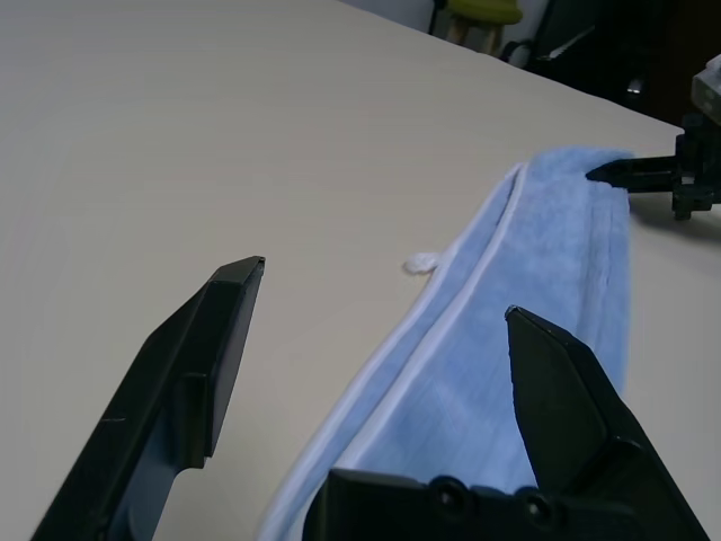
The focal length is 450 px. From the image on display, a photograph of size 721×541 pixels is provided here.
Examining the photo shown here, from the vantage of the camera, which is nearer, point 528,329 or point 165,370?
point 165,370

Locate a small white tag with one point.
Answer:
(420,263)

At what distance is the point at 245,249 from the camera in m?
0.288

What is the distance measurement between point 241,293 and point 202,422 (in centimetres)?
2.9

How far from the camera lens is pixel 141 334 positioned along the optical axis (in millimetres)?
229

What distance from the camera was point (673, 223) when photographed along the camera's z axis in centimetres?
40.4

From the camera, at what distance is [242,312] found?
99 mm

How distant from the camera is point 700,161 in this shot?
0.368 metres

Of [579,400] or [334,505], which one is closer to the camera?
[334,505]

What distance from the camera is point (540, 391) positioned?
10.4 centimetres

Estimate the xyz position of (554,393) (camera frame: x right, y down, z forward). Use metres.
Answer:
(0.043, 0.027, 0.098)

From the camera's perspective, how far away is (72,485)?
6.0 cm

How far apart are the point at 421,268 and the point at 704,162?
26.8 cm

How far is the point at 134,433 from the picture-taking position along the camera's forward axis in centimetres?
6.7

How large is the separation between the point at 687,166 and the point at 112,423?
45.2 cm

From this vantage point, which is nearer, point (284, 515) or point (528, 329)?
point (528, 329)

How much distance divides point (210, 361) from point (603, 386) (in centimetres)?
7.8

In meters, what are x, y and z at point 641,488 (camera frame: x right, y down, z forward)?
(0.048, 0.037, 0.076)
